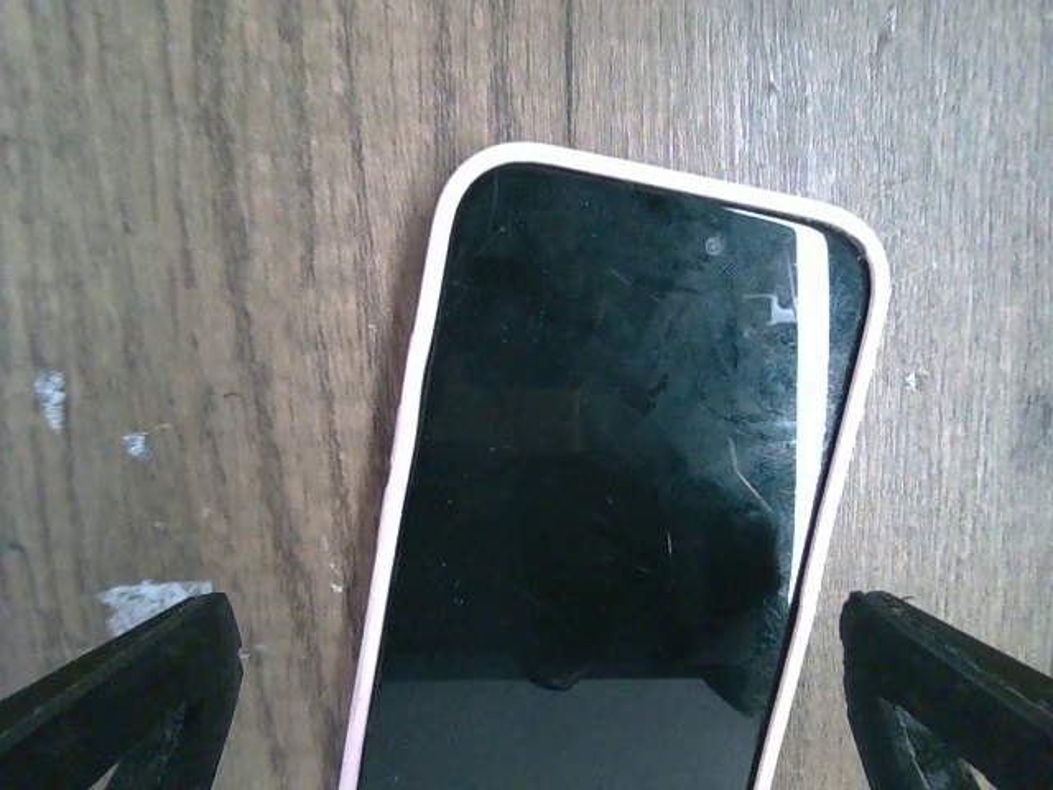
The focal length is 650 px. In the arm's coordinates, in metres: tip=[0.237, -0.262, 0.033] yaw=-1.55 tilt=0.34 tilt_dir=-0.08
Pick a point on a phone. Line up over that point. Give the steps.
Phone: pixel (645, 341)
Going straight down, the gripper lands at: (534, 594)
Gap right in the image ~ 0.019 m
Gap up in the image ~ 0.043 m
Image right, in the arm's axes = (cos(yaw), sin(yaw)) = (cos(-1.55), sin(-1.55)) = (0.021, -1.000)
Image up, in the arm's axes = (-sin(yaw), cos(yaw)) = (1.000, 0.021)
Move = gap right * image right + gap up * image up = 0.019 * (0.021, -1.000) + 0.043 * (1.000, 0.021) = (0.043, -0.018) m
New position = tip + move = (0.237, -0.262) + (0.043, -0.018) = (0.280, -0.280) m
Distance to move = sqrt(0.043**2 + (-0.018)**2) = 0.047 m
Lined up before the move (within 0.02 m)? 0.047 >= 0.02, so no
